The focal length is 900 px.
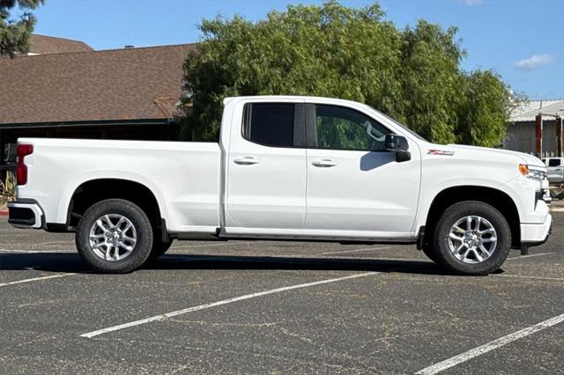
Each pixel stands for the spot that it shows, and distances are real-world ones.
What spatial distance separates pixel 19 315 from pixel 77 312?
48 cm

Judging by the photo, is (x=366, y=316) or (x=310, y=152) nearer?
(x=366, y=316)

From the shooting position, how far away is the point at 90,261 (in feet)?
33.2

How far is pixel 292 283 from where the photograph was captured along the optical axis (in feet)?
31.2

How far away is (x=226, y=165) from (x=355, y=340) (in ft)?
12.6

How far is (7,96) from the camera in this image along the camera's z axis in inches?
1426

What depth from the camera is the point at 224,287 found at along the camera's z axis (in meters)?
9.16

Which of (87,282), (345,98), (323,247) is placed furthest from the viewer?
(345,98)

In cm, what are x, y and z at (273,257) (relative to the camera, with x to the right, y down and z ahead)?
(-12, 98, 1261)

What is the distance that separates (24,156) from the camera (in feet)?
33.4

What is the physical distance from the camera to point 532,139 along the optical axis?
58.8 metres

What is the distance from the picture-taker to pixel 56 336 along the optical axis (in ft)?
22.3

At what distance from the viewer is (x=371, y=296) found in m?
8.66

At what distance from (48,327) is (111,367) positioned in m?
1.44

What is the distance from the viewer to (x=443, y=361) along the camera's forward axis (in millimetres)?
6078

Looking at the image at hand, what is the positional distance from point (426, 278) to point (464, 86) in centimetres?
2440

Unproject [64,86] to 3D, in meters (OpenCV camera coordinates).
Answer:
(-8.67, -4.03, 35.97)

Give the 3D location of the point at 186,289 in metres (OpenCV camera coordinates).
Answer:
(-0.96, 1.02, 9.07)

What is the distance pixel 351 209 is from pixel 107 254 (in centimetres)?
278

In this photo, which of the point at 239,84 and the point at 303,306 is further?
the point at 239,84

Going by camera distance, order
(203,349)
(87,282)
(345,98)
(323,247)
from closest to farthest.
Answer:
(203,349), (87,282), (323,247), (345,98)

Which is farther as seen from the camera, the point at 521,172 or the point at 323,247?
the point at 323,247

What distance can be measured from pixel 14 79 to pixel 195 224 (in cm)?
2999
